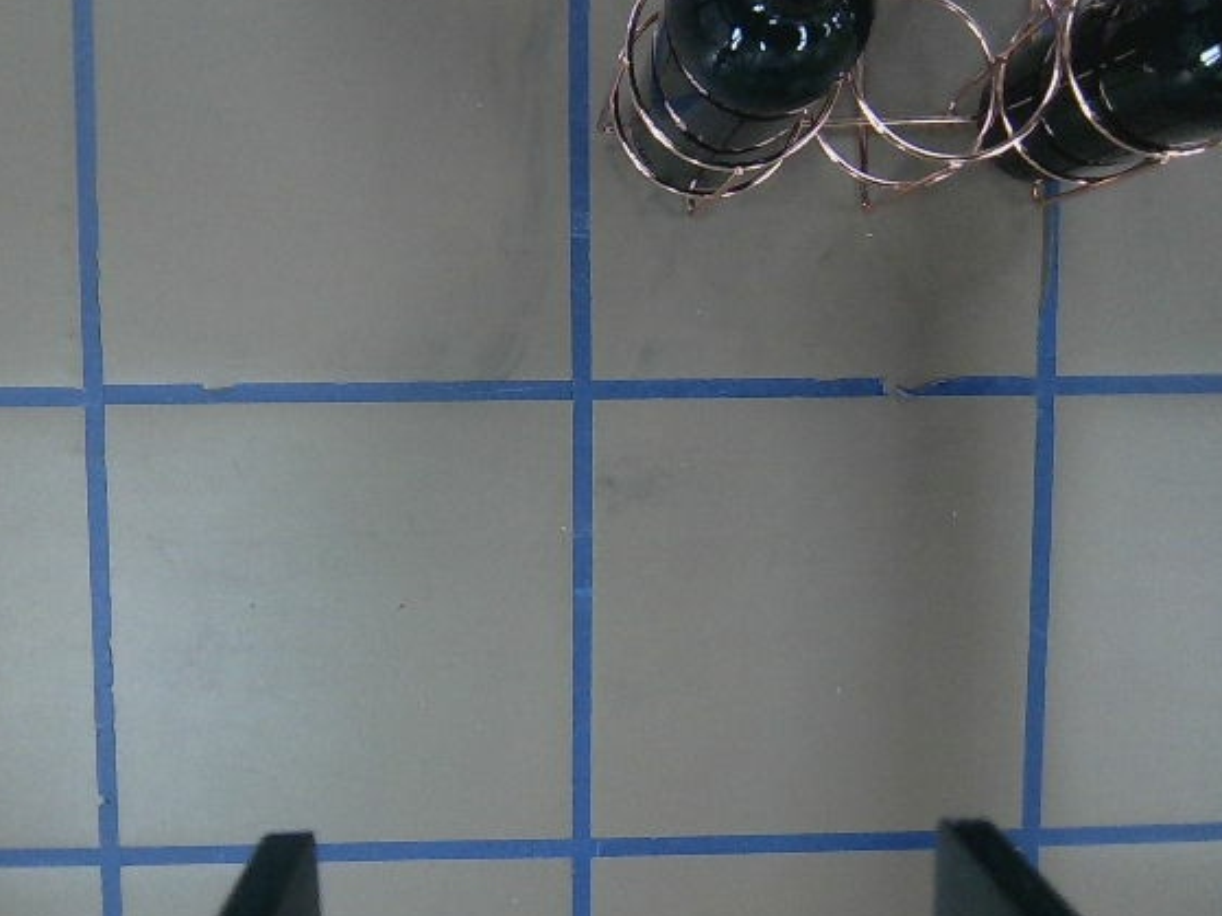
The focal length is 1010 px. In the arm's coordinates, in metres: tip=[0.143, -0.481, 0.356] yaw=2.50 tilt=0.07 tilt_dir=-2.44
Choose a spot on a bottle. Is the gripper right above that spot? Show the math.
Bottle: at (1155, 42)
Spot straight below the gripper: (559, 572)
Offset right in the image ≈ 0.210 m
Offset up in the image ≈ 0.203 m
Image right, in the arm's axes = (cos(yaw), sin(yaw)) = (cos(2.50), sin(2.50)) = (-0.801, 0.598)
Image up, in the arm's axes = (-sin(yaw), cos(yaw)) = (-0.598, -0.801)
Move = offset right × image right + offset up × image up = 0.210 × (-0.801, 0.598) + 0.203 × (-0.598, -0.801) = (-0.290, -0.037) m
Target = tip + move = (0.143, -0.481) + (-0.290, -0.037) = (-0.147, -0.518) m
Length of the move = √((-0.290)² + (-0.037)²) = 0.292 m
Lined up (within 0.02 m)? 0.292 ≥ 0.02, so no
